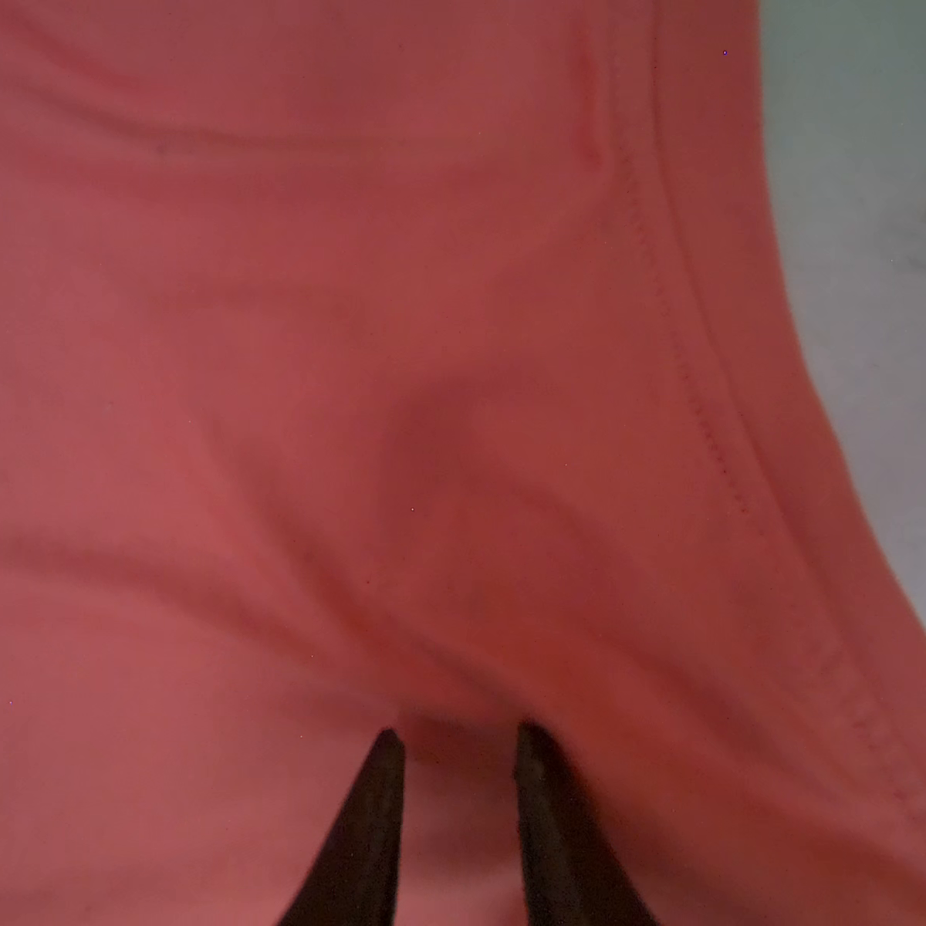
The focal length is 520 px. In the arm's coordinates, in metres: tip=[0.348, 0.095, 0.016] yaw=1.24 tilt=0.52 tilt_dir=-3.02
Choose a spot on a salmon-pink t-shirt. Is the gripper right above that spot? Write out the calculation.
Salmon-pink t-shirt: at (281, 407)
Going straight down, the gripper lands at: (455, 745)
Gap right in the image ≈ -0.035 m
Gap up in the image ≈ 0.061 m
Image right, in the arm's axes = (cos(yaw), sin(yaw)) = (cos(1.24), sin(1.24)) = (0.325, 0.946)
Image up, in the arm's axes = (-sin(yaw), cos(yaw)) = (-0.946, 0.325)
Move = gap right × image right + gap up × image up = -0.035 × (0.325, 0.946) + 0.061 × (-0.946, 0.325) = (-0.069, -0.013) m
Goal = tip + move = (0.348, 0.095) + (-0.069, -0.013) = (0.279, 0.082) m
Length of the move = √((-0.069)² + (-0.013)²) = 0.070 m
Lined up (within 0.02 m)? 0.070 ≥ 0.02, so no
